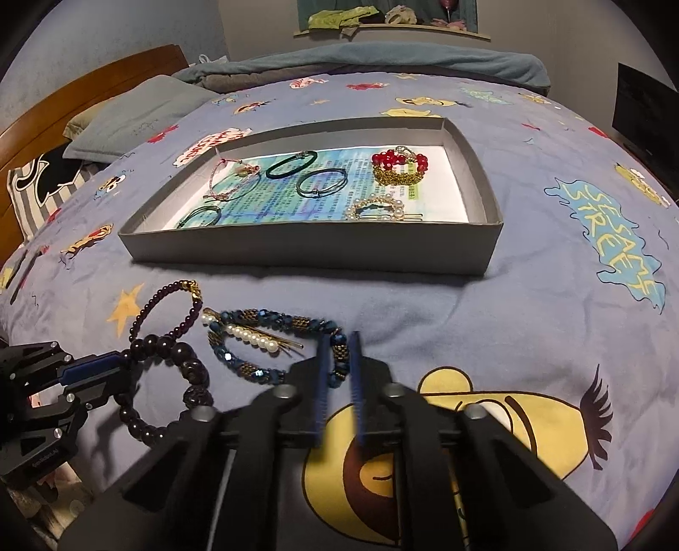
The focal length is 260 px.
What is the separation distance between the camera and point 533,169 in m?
0.203

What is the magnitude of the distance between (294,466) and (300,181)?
222 millimetres

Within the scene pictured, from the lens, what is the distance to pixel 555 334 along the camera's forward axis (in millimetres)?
91

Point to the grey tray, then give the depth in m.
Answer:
[314,250], 0.139 m

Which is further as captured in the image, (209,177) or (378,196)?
(209,177)

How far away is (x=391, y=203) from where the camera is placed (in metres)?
0.183

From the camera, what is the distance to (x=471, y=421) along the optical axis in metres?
0.060

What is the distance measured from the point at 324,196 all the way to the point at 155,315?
0.162 metres

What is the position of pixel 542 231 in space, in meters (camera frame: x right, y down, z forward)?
(0.150, -0.034, 0.144)

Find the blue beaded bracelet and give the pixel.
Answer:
(276, 343)

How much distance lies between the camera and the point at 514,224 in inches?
5.95

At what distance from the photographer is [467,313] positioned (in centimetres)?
11.1

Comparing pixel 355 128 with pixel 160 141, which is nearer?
pixel 355 128

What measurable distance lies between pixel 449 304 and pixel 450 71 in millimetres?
1139

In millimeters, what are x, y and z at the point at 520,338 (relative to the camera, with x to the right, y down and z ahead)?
(85, 28, 96)

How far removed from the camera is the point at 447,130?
8.51 inches

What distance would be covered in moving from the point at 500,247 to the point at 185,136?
2.355ft

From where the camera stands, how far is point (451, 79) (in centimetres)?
66.6

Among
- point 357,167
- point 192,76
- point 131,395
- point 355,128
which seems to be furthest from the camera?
point 192,76
